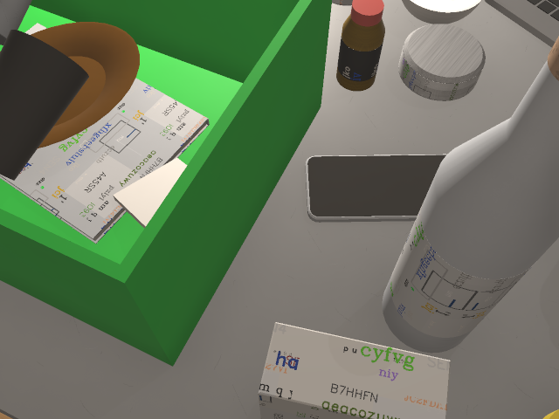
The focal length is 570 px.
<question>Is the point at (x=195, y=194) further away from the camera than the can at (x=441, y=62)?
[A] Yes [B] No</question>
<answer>[B]</answer>
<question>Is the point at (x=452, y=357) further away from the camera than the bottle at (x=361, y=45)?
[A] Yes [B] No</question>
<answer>[B]</answer>
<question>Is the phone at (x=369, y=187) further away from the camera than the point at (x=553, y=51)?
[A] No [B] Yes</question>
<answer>[B]</answer>
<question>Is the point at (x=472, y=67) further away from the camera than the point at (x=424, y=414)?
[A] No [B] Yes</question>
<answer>[B]</answer>
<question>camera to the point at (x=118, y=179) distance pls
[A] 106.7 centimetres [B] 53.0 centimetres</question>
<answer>[B]</answer>
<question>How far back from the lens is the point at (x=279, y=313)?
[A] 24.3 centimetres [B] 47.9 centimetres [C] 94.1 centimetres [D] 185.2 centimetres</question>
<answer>[B]</answer>
